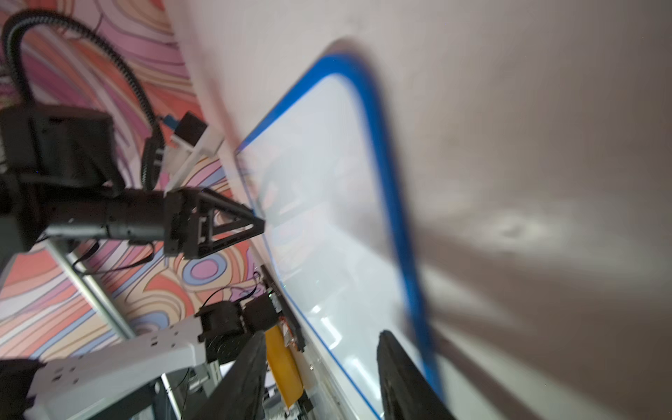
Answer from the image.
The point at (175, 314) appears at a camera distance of 69 centimetres.
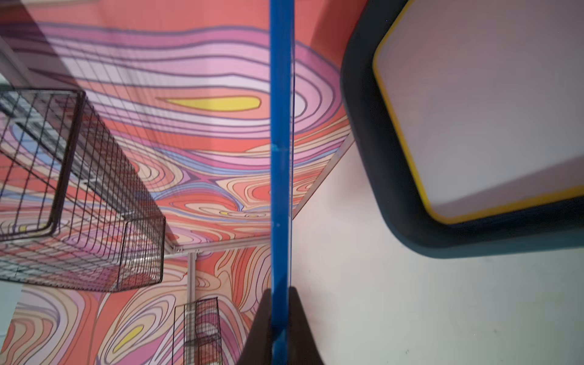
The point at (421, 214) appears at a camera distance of 21 centimetres.
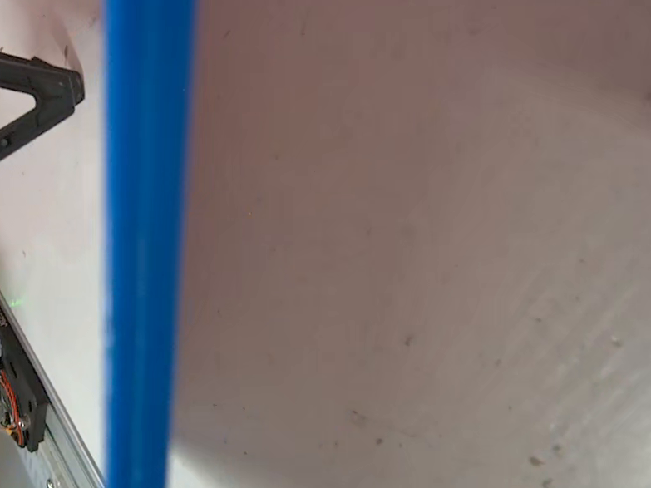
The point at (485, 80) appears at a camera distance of 15 centimetres.
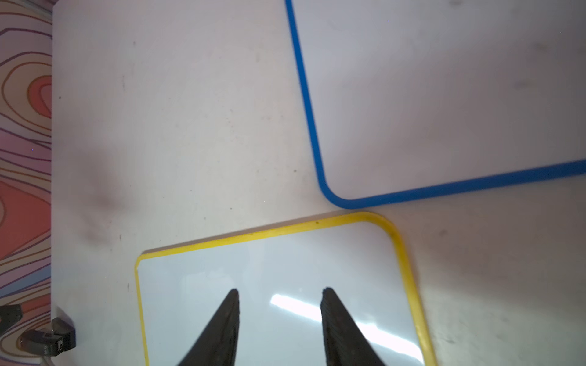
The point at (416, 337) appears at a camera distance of 12 centimetres.
